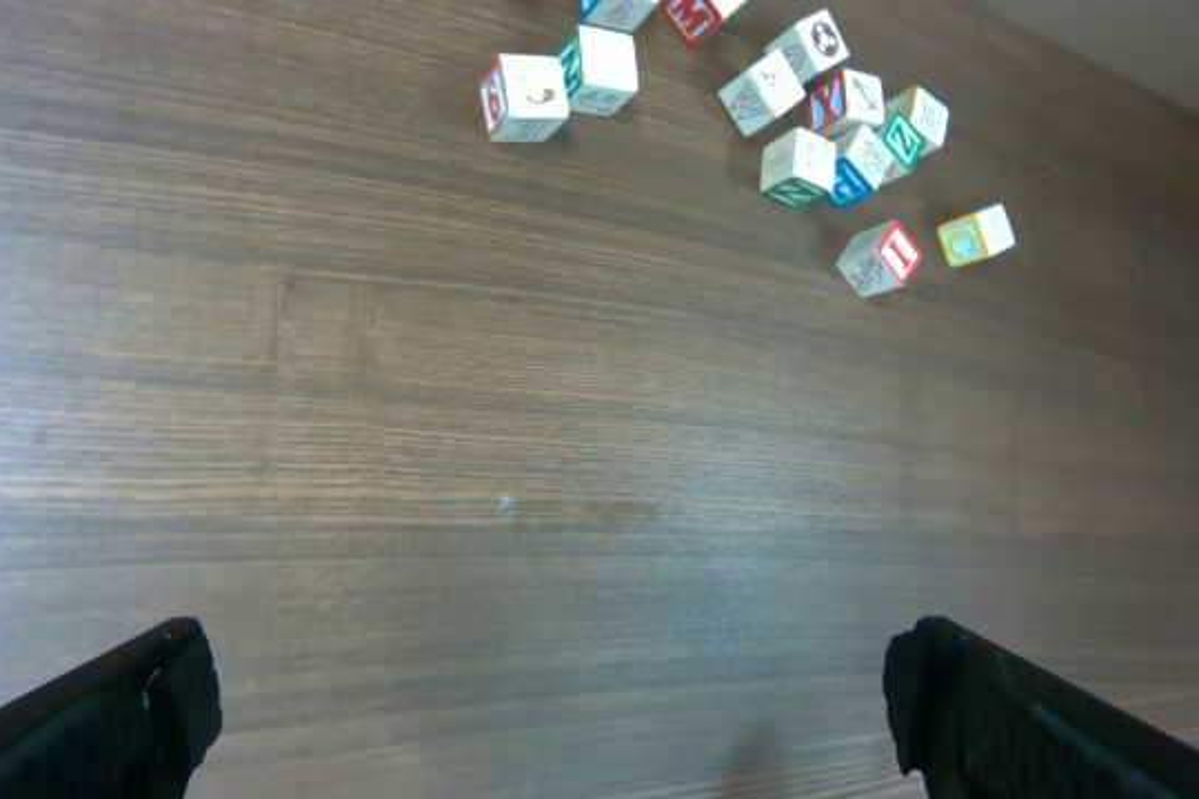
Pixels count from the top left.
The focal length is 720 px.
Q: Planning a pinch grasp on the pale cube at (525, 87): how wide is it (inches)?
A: 1.6
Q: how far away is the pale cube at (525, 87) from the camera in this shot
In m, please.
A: 0.330
